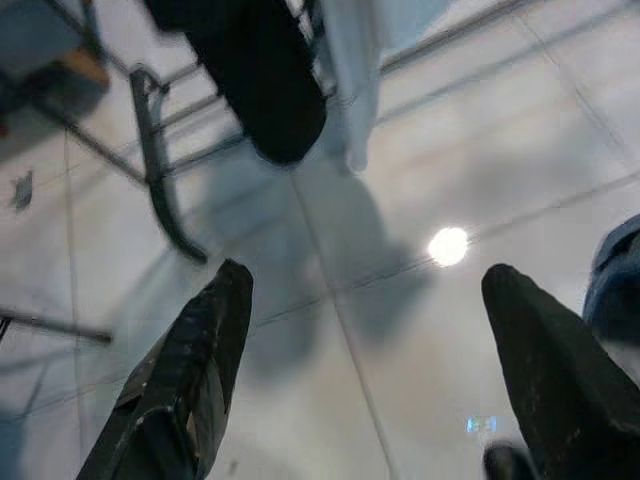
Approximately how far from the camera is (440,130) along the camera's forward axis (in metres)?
0.777

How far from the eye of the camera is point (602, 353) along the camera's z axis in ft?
0.225

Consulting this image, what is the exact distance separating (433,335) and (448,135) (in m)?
0.378

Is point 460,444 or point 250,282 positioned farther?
point 460,444

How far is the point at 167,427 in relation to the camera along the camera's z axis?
0.200ft

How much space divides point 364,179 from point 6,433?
0.896 m

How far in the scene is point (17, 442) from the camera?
2.681ft

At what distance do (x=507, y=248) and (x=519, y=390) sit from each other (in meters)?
0.633

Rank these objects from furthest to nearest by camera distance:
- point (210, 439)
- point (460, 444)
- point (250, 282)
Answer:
1. point (460, 444)
2. point (250, 282)
3. point (210, 439)

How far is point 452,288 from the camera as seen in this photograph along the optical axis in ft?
2.178

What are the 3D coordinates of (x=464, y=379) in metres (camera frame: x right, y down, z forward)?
(0.217, 0.216, 0.615)

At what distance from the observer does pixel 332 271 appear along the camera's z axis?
2.415ft

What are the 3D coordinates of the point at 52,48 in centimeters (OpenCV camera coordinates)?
(-59.0, -41.6, 87.8)

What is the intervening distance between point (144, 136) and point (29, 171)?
453 millimetres

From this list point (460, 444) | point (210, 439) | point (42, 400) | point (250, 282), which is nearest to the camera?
point (210, 439)

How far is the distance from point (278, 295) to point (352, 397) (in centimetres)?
22.3

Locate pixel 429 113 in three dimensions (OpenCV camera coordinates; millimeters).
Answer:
(211, -247, 794)

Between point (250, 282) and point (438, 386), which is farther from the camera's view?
point (438, 386)

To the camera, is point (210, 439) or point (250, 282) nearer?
point (210, 439)

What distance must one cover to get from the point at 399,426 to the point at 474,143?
0.511 metres

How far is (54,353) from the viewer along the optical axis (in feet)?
2.805

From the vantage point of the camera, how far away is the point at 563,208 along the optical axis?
0.653m

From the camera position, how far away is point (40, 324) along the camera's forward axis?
2.485 ft
